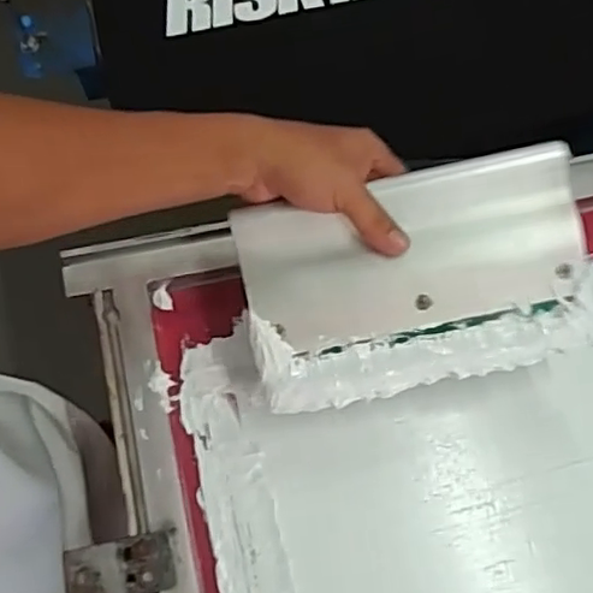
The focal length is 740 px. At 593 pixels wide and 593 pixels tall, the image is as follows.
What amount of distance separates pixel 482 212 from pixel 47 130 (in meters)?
0.280

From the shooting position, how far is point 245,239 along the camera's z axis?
19.47 inches

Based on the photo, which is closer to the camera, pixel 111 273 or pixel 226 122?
pixel 226 122

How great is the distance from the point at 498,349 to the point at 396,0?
39.3cm

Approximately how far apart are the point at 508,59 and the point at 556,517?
421 mm

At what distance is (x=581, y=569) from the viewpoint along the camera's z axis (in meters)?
0.516

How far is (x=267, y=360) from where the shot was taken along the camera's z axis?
503 mm

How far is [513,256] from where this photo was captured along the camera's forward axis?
49.8cm

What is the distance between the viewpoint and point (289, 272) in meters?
0.498

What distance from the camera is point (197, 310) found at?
0.579 metres

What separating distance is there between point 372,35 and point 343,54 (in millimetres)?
34

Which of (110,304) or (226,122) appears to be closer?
(226,122)

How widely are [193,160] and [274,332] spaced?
0.125m

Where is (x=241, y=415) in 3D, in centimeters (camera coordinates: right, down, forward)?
(-4.1, 8.9, 55.1)

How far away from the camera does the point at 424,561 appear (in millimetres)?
518

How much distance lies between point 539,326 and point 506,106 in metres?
0.274

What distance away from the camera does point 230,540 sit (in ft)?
1.698

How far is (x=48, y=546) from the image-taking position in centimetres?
45.1

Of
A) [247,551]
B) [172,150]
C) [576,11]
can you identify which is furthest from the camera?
[576,11]

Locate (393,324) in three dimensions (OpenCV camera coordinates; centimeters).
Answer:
(6.7, 1.9, 50.3)

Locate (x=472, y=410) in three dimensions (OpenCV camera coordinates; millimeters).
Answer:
(133, 87, 555)

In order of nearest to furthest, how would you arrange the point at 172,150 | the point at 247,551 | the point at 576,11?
1. the point at 172,150
2. the point at 247,551
3. the point at 576,11

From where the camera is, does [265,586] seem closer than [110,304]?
Yes
